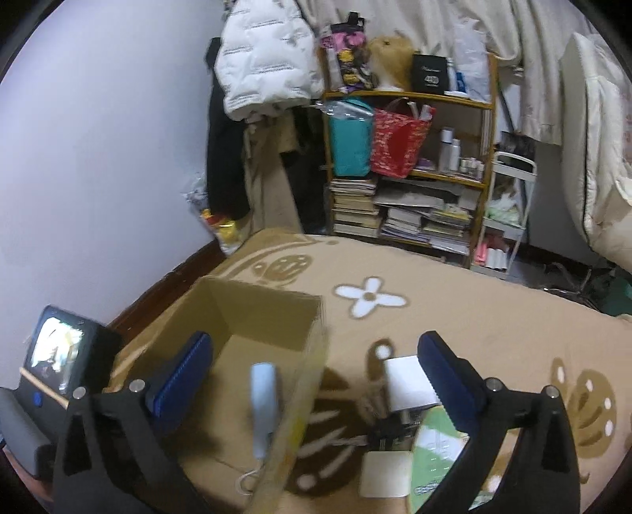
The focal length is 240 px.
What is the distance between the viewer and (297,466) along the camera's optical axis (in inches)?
7.23

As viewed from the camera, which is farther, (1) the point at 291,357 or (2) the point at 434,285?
(2) the point at 434,285

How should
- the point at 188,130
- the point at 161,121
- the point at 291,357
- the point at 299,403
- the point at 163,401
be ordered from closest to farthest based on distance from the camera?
the point at 163,401, the point at 299,403, the point at 291,357, the point at 161,121, the point at 188,130

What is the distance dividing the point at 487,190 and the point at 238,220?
3.570 feet

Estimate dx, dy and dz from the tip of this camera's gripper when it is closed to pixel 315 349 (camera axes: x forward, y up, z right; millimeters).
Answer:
(76, -40, -2)

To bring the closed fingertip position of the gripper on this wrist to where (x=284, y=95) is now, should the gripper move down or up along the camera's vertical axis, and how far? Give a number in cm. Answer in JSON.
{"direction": "up", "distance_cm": 54.8}

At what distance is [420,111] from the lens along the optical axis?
2.308 ft

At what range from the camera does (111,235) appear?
2.521ft

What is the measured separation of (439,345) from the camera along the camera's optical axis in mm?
92

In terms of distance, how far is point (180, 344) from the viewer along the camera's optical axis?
22.0cm

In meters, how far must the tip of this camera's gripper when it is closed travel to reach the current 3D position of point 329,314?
0.222

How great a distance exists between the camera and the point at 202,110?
36.54 inches

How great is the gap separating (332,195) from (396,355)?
897mm

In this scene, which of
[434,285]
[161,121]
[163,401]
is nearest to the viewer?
[163,401]

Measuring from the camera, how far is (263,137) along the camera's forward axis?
0.905m

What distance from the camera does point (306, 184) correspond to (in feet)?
3.691

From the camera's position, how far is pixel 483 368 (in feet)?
0.783

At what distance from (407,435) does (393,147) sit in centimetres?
87.4

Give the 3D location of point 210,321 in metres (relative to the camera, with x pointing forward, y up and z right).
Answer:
(0.272, -0.071, -0.128)

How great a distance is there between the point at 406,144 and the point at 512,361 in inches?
30.70

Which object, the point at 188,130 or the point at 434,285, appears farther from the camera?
the point at 188,130

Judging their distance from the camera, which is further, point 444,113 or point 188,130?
point 188,130

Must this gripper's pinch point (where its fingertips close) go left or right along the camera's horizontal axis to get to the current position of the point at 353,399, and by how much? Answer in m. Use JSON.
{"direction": "right", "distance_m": 0.041}

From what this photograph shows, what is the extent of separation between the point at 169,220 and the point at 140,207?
0.177 m

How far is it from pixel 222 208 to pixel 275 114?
1.531 feet

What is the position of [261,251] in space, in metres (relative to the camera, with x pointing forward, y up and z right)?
(0.535, 0.025, -0.121)

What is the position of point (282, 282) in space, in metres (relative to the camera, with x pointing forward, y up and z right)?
(0.422, -0.035, -0.058)
